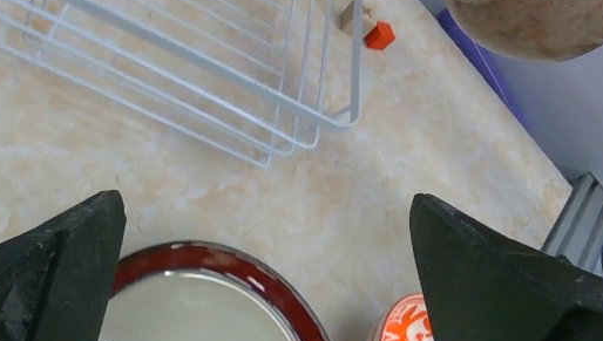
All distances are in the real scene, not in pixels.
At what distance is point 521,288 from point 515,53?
0.829ft

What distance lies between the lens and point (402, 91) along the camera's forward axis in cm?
61.5

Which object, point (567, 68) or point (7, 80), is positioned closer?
point (7, 80)

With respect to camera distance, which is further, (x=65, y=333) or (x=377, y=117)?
(x=377, y=117)

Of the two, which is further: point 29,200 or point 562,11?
point 29,200

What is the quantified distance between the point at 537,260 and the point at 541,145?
0.782 metres

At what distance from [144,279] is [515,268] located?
0.860 feet

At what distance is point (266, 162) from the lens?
0.444m

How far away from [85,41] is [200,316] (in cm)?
24.0

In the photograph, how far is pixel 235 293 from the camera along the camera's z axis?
13.65 inches

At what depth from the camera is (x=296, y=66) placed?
529 mm

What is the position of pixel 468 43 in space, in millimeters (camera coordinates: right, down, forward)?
(249, -191, 770)

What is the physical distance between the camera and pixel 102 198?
0.133 meters

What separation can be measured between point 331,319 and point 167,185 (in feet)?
0.549

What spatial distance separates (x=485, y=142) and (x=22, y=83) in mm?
538

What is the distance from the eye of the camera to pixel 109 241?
0.135 metres

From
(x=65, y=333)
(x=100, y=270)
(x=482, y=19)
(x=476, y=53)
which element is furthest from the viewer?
(x=476, y=53)

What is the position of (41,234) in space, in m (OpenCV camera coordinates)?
(-0.055, 0.014, 0.103)

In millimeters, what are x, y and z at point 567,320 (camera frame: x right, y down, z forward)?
(37, 21, 75)

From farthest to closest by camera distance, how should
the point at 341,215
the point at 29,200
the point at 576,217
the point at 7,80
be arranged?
1. the point at 576,217
2. the point at 341,215
3. the point at 7,80
4. the point at 29,200

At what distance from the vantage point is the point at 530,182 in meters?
0.681

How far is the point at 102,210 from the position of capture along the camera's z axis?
129mm

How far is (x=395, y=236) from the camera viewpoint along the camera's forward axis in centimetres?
49.6
